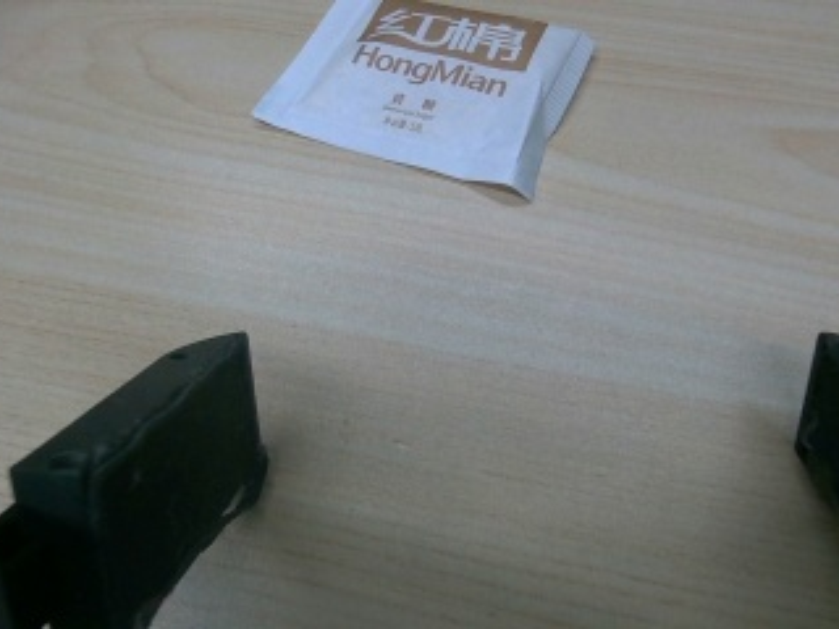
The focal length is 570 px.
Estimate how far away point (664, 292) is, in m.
0.110
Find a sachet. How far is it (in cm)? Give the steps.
Location: (428, 79)
Endpoints: (306, 47), (562, 116)
Span in the image = √((562 - 306)² + (116 - 47)²) = 265 px
True span ≈ 6.6 cm
Distance from the camera = focal length · true span / span in the image = 570 · 6.6 / 265 = 14.2 cm
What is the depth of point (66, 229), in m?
0.119
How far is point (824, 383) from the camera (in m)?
0.078
